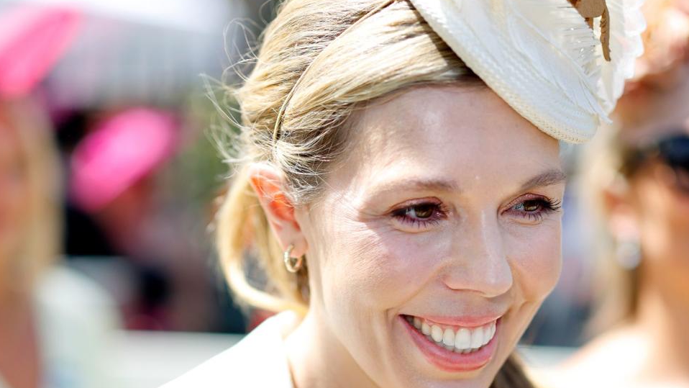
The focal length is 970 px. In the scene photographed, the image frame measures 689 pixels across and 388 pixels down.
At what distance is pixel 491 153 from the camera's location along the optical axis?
1.39 m

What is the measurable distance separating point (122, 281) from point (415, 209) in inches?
164

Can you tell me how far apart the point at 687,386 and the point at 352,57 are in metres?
1.80

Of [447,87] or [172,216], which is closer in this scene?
[447,87]

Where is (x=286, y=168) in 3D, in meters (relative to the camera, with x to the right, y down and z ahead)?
(-0.09, -0.04, 1.57)

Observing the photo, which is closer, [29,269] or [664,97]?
[664,97]

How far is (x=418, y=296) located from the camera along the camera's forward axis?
1428 millimetres

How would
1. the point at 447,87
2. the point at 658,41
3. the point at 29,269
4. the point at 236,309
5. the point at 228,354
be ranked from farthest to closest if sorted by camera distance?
the point at 236,309, the point at 29,269, the point at 658,41, the point at 228,354, the point at 447,87

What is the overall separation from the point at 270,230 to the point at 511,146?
0.60 meters

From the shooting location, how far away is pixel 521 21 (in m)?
1.40

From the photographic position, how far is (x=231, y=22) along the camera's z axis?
81.4 inches

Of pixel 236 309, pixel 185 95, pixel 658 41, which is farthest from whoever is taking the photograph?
pixel 185 95

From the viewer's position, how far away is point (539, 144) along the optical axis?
56.5 inches

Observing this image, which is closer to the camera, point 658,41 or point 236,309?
point 658,41

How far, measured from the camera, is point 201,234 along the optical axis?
5.73 metres

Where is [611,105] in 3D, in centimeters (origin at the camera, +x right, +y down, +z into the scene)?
(44, -15, 160)

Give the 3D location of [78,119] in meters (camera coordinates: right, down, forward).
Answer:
(-1.59, -0.45, 5.83)

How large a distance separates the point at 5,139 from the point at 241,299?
5.40 feet

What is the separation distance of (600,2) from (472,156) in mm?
348

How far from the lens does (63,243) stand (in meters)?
5.35

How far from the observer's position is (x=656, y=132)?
2.65 metres

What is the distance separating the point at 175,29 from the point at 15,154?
8.35 ft

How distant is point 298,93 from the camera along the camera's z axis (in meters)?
1.54
